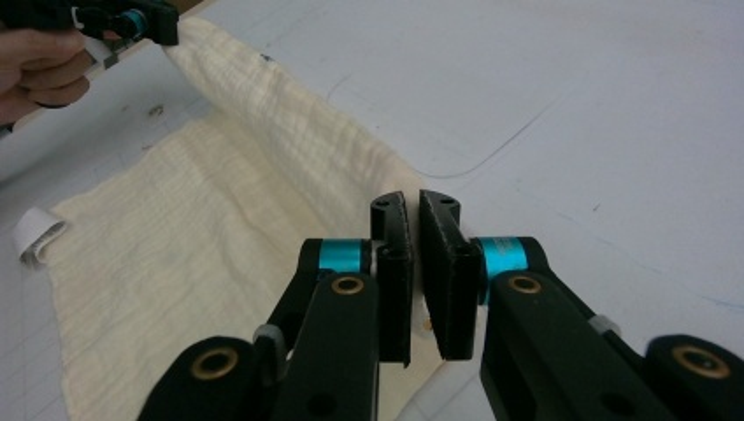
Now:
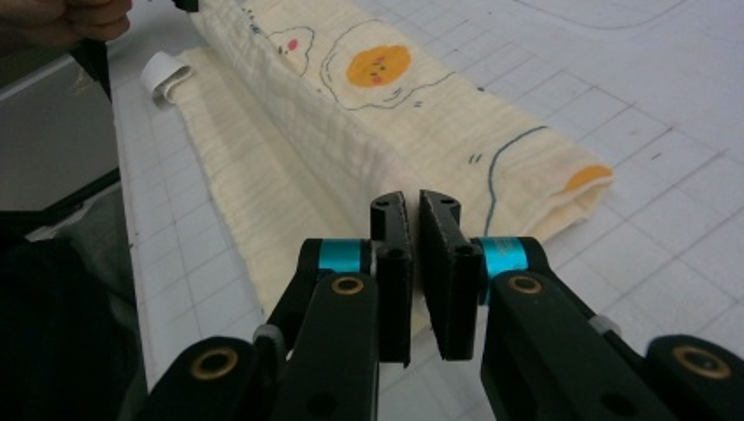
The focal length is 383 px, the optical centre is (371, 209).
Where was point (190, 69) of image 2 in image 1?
[64, 223]
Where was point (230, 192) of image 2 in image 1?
[84, 382]
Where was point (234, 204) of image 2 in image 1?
[85, 398]
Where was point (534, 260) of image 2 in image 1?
on the gripper
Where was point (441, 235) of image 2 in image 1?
on the gripper
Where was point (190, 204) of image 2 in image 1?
[44, 399]
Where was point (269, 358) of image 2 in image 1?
on the gripper
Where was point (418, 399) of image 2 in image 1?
out of view
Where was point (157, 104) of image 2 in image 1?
[31, 263]
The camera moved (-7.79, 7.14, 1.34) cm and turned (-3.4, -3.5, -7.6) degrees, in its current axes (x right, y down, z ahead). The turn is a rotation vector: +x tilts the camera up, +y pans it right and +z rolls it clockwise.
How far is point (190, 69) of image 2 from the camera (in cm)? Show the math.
Match in image 1: (64, 223)
Lens distortion: small
With the camera's turn undone = (64, 223) rotated by (3.4, 3.5, 7.6) degrees = (102, 163)
Parallax in y = 163 - 69 = 94 px
Pixels from centre = 163 - 209 = -46 px
Depth = (focal length * move down - pixels from centre * move ahead) / parallax = (383 * 7.14 - (-46) * 1.34) / 94 = (2734.62 - (-61.64)) / 94 = 2796.26 / 94 = 29.7 cm
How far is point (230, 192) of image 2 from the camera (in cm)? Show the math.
Match in image 1: (84, 382)
Lens distortion: small
With the camera's turn undone = (84, 382) rotated by (3.4, 3.5, 7.6) degrees = (107, 314)
Parallax in x = 107 - 230 = -123 px
Pixels from centre = 107 - 371 = -264 px
Depth = (focal length * move right - pixels from centre * move ahead) / parallax = (383 * (-7.79) - (-264) * 1.34) / (-123) = (-2983.57 - (-353.76)) / (-123) = -2629.81 / (-123) = 21.4 cm
